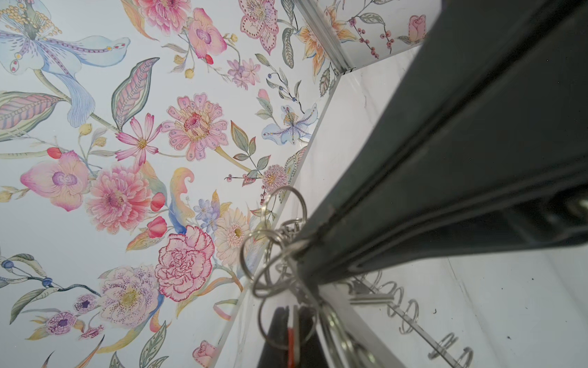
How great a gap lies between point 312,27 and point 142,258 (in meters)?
0.78

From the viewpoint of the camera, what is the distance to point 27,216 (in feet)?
1.27

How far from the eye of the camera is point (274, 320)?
0.08 meters

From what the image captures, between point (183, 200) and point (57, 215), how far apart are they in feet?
0.69

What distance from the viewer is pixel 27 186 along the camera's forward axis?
15.19 inches

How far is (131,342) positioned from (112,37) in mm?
572

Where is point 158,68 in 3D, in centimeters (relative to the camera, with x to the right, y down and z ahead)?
(-29.2, -23.2, 50.7)

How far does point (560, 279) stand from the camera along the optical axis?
0.861 ft

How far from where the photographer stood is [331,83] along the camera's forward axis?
84.4 cm

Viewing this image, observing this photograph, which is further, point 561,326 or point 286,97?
point 286,97

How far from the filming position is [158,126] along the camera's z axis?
510mm

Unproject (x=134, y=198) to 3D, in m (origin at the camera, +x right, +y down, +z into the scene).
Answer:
(-0.332, 0.029, 0.485)

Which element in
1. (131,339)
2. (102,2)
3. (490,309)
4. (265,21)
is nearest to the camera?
(490,309)

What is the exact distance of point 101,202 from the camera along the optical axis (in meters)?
0.45

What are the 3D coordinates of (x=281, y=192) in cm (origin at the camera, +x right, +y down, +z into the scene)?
(-3.8, 2.4, 72.3)

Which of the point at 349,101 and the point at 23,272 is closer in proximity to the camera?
the point at 23,272

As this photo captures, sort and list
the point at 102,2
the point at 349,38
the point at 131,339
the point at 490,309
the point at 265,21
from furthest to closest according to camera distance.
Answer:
1. the point at 349,38
2. the point at 265,21
3. the point at 131,339
4. the point at 102,2
5. the point at 490,309

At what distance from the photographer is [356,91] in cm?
70.4

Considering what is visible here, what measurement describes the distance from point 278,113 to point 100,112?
42.7 centimetres

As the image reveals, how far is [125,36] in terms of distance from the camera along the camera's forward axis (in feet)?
1.53

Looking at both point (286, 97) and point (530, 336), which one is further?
point (286, 97)

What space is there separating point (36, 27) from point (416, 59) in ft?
1.98

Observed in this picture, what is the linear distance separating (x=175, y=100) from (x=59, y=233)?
12.61 inches
